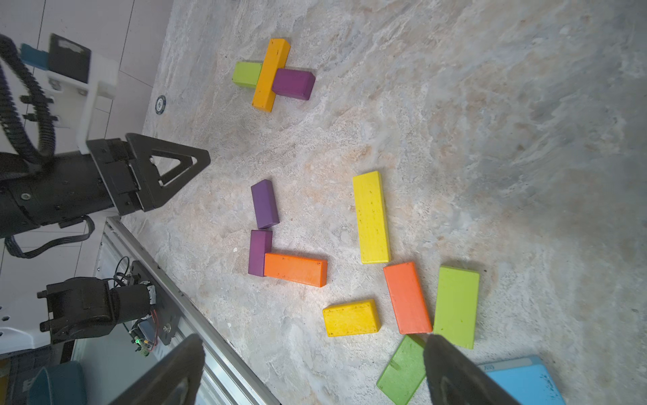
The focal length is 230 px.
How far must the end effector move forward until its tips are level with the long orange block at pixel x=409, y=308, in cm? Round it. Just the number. 10
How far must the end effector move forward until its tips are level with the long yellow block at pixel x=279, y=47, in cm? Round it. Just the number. 33
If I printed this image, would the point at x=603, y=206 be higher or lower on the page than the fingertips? higher
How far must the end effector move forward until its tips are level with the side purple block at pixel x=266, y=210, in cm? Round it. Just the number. 23
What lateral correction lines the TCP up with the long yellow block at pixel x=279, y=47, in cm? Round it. left by 5
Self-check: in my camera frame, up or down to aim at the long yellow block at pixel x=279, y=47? up
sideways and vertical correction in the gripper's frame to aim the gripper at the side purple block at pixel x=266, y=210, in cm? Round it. left by 7, then down by 5
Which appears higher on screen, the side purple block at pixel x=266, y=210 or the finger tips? the side purple block at pixel x=266, y=210
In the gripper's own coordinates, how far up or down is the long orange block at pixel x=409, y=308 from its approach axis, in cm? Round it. down by 9
